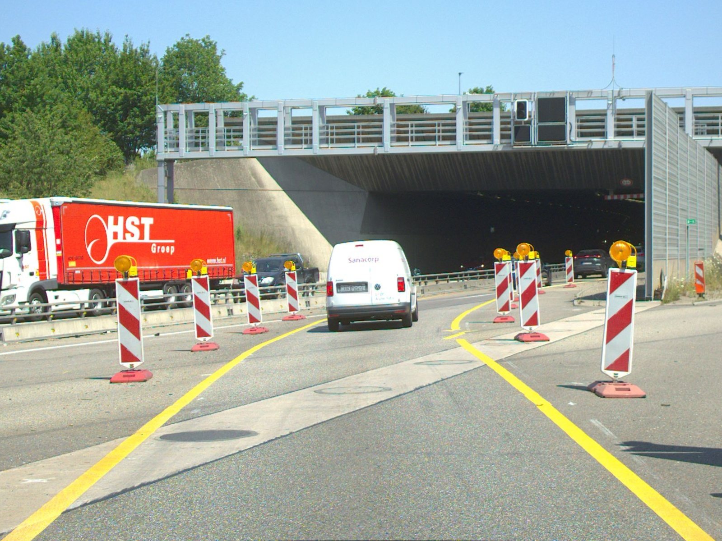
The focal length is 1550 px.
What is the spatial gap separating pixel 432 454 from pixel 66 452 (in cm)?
272

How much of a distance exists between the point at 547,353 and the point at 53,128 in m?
55.8

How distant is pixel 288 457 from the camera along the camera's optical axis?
35.4ft

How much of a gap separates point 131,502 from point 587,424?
5035 millimetres

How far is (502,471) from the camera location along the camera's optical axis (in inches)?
399

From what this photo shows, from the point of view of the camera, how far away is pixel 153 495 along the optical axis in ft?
30.3

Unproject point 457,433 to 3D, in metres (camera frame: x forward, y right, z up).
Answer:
(12.38, 0.77, -1.29)

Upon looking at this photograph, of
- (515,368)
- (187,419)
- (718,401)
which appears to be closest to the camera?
(187,419)

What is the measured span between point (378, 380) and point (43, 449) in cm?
611

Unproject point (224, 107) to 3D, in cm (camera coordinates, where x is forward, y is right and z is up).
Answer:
(7742, -685, 811)

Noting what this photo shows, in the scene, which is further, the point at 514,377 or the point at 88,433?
the point at 514,377

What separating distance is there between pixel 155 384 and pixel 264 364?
3.04 metres

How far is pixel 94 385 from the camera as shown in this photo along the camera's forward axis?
1842cm

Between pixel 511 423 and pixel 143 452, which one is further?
pixel 511 423

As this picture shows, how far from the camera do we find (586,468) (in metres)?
10.3

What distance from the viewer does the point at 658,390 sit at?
15.9 m

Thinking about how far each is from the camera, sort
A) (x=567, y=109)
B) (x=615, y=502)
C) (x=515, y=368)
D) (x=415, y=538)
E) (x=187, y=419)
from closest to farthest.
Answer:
(x=415, y=538)
(x=615, y=502)
(x=187, y=419)
(x=515, y=368)
(x=567, y=109)

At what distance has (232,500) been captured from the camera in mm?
9013

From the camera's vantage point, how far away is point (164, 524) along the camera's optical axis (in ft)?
27.4

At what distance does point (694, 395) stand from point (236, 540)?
28.0 ft

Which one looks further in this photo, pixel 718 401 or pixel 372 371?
pixel 372 371

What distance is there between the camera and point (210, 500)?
901 centimetres

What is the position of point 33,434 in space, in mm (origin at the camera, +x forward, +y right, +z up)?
(12853, -2718, -1351)
